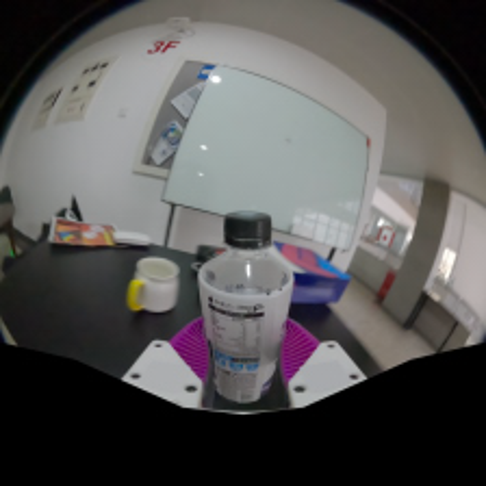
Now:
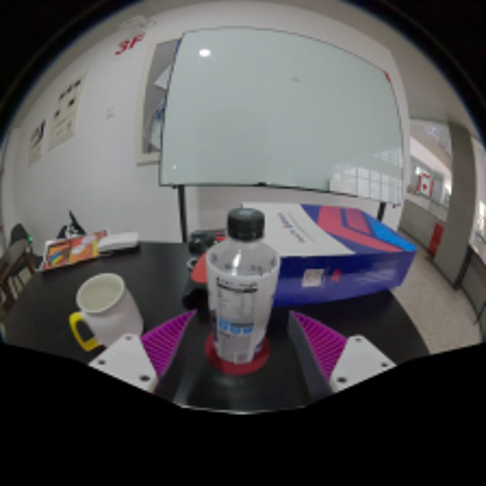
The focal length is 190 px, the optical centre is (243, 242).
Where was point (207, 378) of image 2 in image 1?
hidden
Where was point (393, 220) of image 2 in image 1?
[342, 263]
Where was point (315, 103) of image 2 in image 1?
[298, 162]
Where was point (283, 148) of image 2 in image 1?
[263, 195]
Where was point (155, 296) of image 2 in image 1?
hidden
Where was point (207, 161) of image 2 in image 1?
[204, 191]
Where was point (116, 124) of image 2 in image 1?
[125, 126]
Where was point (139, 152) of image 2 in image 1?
[139, 162]
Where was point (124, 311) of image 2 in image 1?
[175, 282]
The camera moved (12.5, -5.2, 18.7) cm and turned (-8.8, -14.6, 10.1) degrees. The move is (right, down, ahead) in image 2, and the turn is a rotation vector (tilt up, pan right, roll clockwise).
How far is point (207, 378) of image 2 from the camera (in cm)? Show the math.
Same point in image 1: hidden, so can't triangulate
Depth by eye ≈ 19.2 cm
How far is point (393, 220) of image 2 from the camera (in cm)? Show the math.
Same point in image 1: (342, 263)
Lens distortion: too large to triangulate
Depth by eye ≈ 129.7 cm
